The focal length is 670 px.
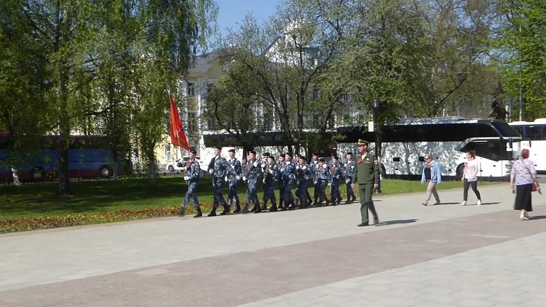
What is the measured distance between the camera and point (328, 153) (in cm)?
4528

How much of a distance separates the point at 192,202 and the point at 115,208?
4126 mm

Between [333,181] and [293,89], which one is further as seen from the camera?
[293,89]

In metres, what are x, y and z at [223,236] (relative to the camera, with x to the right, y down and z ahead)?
(-1.09, 1.83, 14.67)

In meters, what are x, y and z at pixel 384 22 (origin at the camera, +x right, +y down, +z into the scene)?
(6.59, -7.74, 39.43)

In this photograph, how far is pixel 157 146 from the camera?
28.3m

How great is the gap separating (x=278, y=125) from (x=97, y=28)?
58.1ft

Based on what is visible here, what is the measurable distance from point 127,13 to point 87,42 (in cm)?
277

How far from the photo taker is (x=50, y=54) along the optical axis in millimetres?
26501

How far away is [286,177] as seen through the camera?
863 inches

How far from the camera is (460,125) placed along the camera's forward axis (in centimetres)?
4115

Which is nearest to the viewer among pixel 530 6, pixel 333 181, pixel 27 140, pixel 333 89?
pixel 333 181

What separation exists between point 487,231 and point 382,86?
24507mm

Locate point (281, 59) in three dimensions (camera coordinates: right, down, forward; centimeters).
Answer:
(53, -562, 3965)

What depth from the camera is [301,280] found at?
941 centimetres

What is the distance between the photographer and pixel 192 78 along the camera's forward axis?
206ft

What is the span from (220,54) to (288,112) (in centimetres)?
542

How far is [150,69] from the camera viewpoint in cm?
2588

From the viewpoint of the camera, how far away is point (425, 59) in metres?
41.3

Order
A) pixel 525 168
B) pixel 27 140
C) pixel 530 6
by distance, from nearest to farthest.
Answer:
pixel 525 168 < pixel 27 140 < pixel 530 6

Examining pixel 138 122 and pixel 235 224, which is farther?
pixel 138 122

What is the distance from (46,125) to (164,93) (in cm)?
516

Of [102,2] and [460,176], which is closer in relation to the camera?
[102,2]
